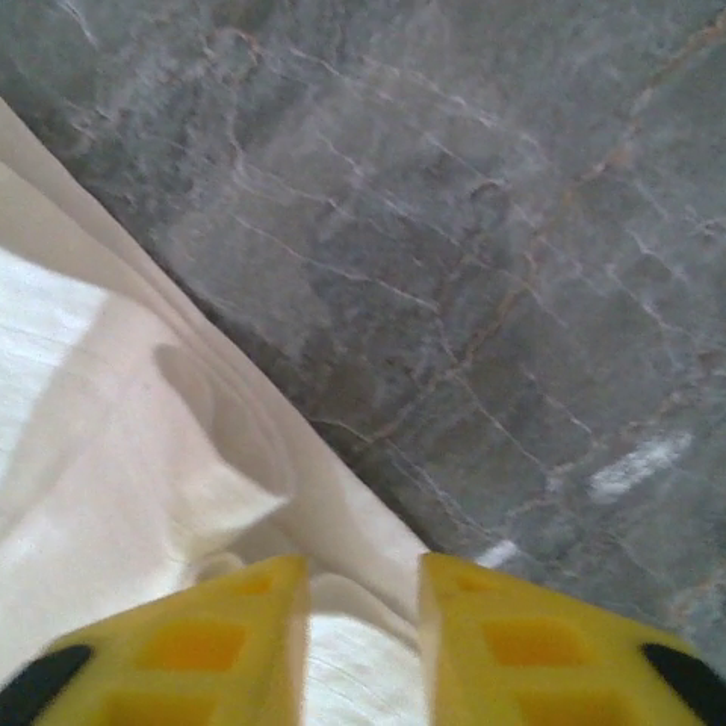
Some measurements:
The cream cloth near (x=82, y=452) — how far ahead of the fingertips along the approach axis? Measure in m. Still 0.032 metres.
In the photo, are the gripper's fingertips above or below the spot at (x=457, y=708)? The gripper's fingertips appear above the spot at (x=457, y=708) in the photo.
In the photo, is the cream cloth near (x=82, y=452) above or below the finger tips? In the photo, the cream cloth near (x=82, y=452) is above the finger tips.
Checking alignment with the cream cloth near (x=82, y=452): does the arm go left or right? Should be left.
